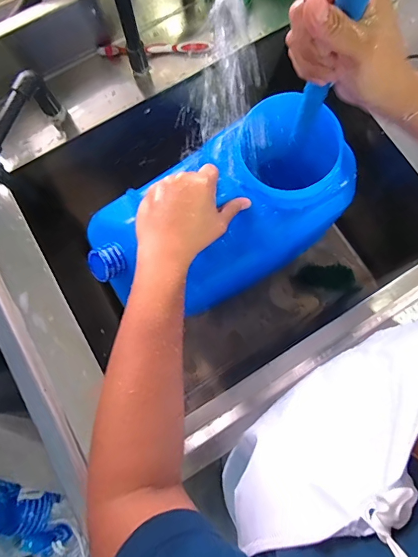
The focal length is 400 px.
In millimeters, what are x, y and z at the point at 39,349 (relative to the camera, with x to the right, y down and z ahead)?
(-222, 91, 543)

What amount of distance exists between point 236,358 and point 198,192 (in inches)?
22.39

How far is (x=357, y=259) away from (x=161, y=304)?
0.65 meters

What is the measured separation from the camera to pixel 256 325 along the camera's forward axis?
2.936 ft

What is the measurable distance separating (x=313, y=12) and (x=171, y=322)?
0.27 metres

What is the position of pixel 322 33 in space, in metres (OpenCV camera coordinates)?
(0.072, -0.155, 0.236)

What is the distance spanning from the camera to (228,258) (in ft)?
1.63

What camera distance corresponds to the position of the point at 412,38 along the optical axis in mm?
614

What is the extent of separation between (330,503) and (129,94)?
0.58 m

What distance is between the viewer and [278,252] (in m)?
0.51

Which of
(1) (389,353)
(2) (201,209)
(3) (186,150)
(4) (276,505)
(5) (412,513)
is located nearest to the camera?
(5) (412,513)

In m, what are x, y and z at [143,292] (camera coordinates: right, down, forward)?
(-0.061, 0.011, 0.373)

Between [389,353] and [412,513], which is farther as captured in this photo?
[389,353]

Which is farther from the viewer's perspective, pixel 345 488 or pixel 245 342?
pixel 245 342

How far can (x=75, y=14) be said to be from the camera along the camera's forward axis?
583 mm

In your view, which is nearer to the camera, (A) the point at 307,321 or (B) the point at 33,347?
(B) the point at 33,347

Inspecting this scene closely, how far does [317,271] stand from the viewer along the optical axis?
87.2 centimetres

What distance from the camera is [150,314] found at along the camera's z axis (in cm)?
36.5

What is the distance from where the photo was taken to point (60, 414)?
52.7 cm

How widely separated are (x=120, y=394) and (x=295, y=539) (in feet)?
0.52

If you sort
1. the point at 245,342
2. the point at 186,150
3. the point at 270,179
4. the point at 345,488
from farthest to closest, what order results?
the point at 245,342 > the point at 186,150 > the point at 270,179 > the point at 345,488

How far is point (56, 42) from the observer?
63.1 centimetres

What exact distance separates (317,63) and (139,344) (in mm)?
266
